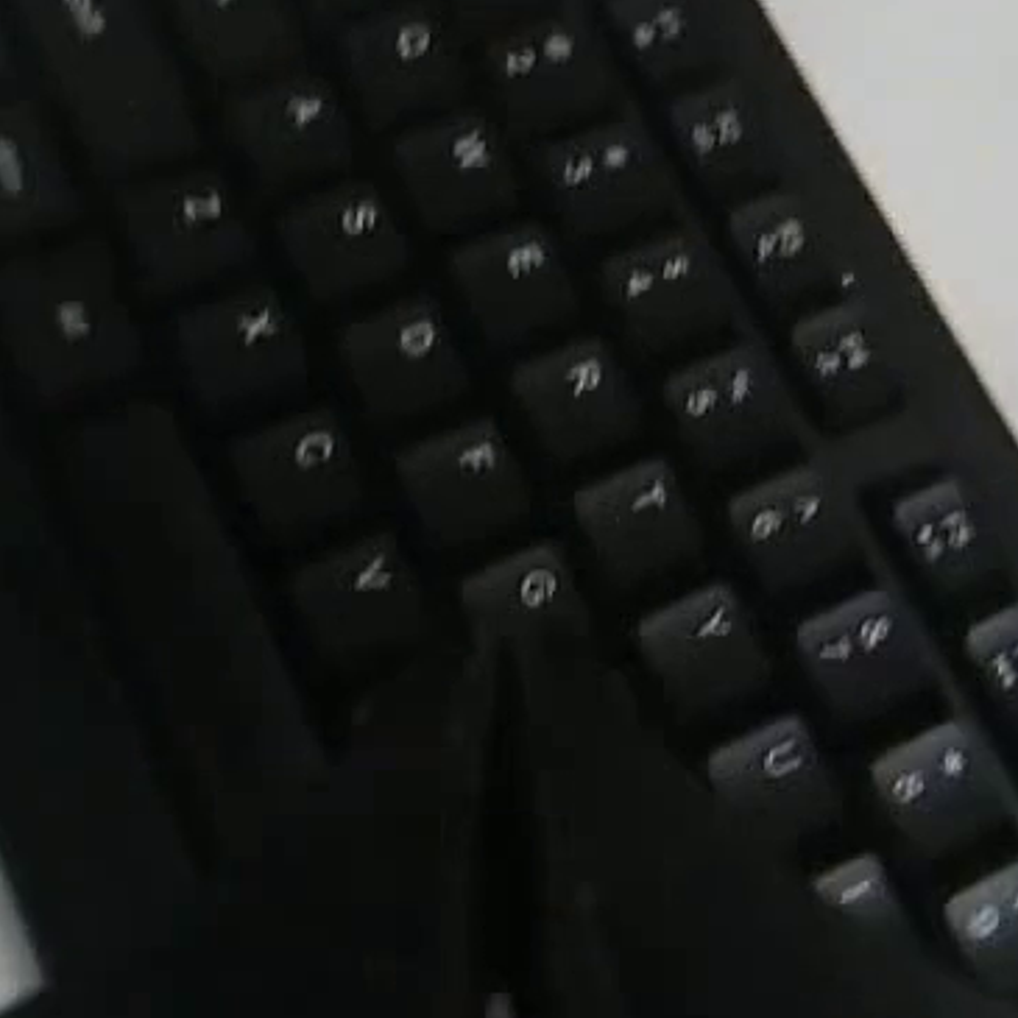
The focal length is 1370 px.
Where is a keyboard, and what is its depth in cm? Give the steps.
Pixel: (433, 207)
Edges: (12, 886), (950, 335)
Span in the image = sqrt((950 - 12)^2 + (886 - 335)^2) = 1088 px
True span: about 14.3 cm
Depth = focal length * true span / span in the image = 1370 * 14.3 / 1088 = 18.0 cm
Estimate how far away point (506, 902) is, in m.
0.105
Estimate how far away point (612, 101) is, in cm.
20.0
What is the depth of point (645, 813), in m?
0.082
